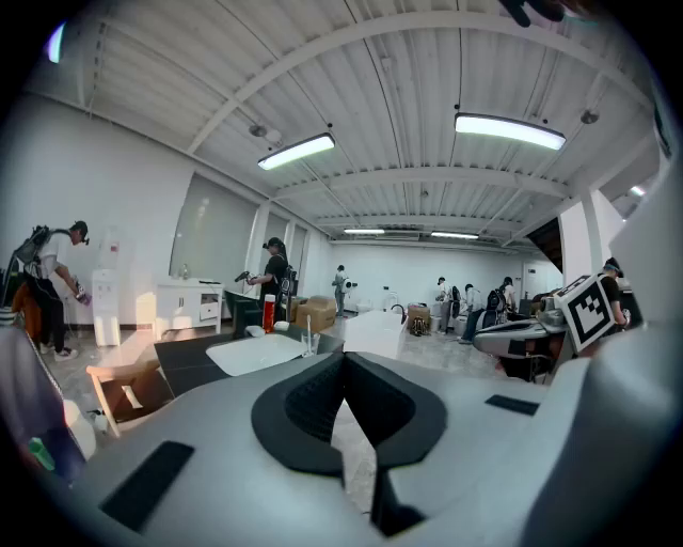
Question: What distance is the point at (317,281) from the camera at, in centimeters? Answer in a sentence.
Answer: Seen from the camera, the point at (317,281) lies at a depth of 506.8 cm.

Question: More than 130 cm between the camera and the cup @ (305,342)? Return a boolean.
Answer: false

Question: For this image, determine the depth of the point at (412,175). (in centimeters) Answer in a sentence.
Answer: From the viewpoint of this photo, the point at (412,175) is 205.7 cm away.

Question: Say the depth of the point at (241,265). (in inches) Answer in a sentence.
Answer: Along the camera's viewing axis, the point at (241,265) is 121.2 in out.

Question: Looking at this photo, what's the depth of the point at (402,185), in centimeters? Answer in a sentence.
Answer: Measured from the camera, the point at (402,185) is 254.7 cm away.

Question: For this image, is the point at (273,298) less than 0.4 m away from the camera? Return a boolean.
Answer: false

